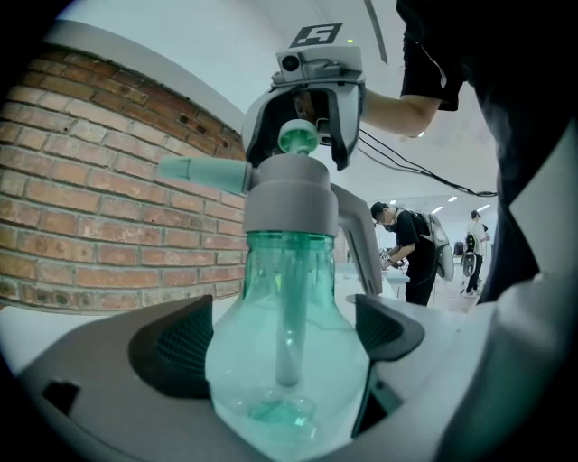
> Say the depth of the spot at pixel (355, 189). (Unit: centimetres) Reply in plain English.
The depth of the spot at pixel (355, 189) is 276.9 centimetres.
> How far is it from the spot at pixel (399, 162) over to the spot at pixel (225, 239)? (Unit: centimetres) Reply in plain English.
In the real scene, the spot at pixel (399, 162) and the spot at pixel (225, 239) are separated by 308.9 centimetres, point to point.
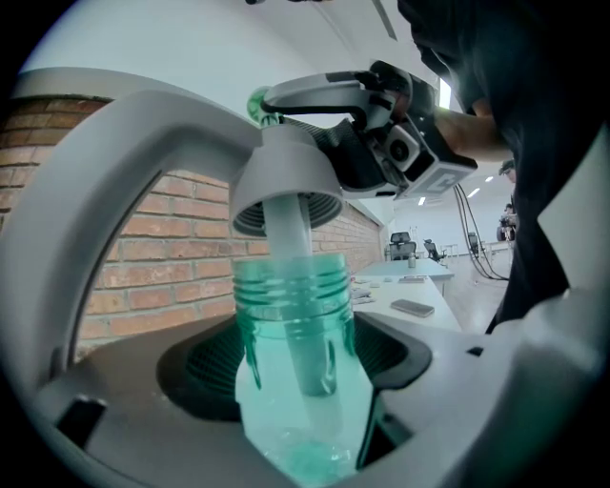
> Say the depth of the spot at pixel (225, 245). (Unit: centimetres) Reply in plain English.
The depth of the spot at pixel (225, 245) is 42.1 centimetres.
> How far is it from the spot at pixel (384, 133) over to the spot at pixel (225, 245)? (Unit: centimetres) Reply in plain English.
In the real scene, the spot at pixel (384, 133) and the spot at pixel (225, 245) are separated by 46.1 centimetres, point to point.
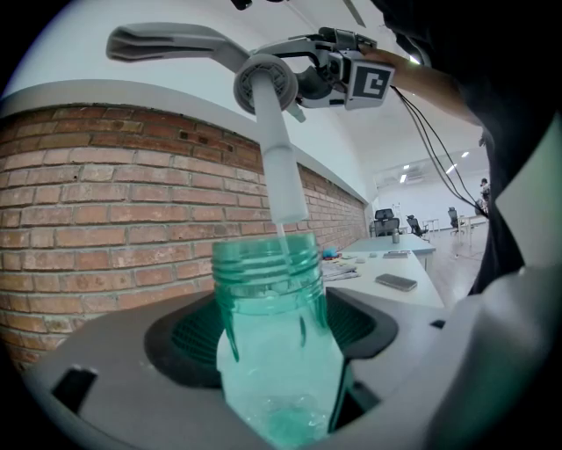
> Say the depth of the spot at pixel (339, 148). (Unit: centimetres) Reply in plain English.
The depth of the spot at pixel (339, 148) is 124.1 centimetres.
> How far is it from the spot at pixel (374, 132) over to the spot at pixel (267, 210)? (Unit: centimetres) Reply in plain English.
In the real scene, the spot at pixel (374, 132) and the spot at pixel (267, 210) are separated by 273.1 centimetres, point to point.
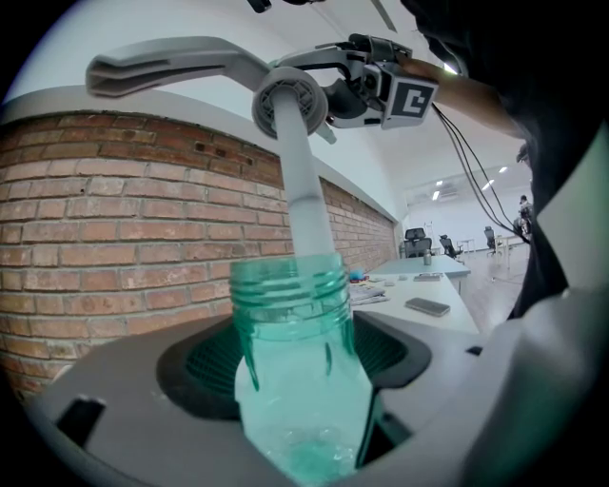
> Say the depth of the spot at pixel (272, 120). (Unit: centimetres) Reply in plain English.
The depth of the spot at pixel (272, 120) is 11.4 centimetres.
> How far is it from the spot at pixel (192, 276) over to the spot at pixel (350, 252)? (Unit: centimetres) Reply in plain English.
In the real scene, the spot at pixel (192, 276) and the spot at pixel (350, 252) are separated by 93.7 centimetres, point to point.
